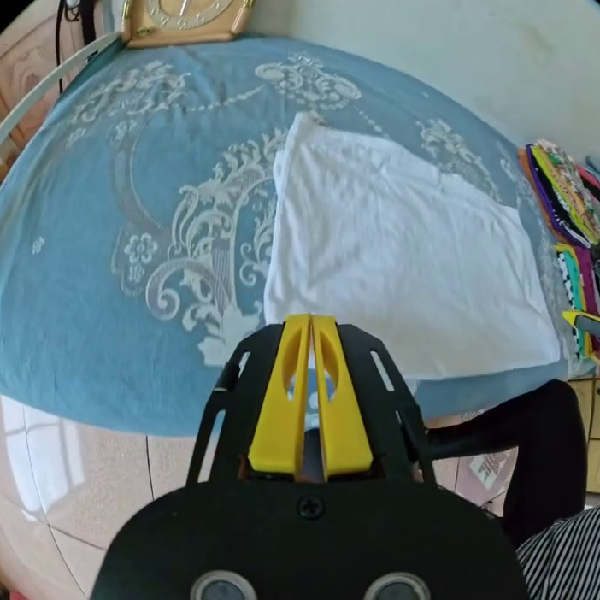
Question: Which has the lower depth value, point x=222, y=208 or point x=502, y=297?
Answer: It looks like point x=222, y=208 is nearer.

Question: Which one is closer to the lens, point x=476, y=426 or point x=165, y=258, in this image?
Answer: Point x=165, y=258 is the nearer one.

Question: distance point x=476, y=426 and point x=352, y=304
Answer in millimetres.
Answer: Roughly 960 mm.

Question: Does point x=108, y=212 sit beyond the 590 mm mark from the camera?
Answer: no

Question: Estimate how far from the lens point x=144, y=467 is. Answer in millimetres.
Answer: I'd estimate 937 mm.

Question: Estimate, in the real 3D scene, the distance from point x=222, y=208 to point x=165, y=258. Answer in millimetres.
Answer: roughly 146 mm

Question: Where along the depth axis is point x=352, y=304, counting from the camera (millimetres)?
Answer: Maybe 430 mm.

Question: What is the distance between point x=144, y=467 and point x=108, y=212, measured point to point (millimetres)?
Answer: roughly 1294 mm

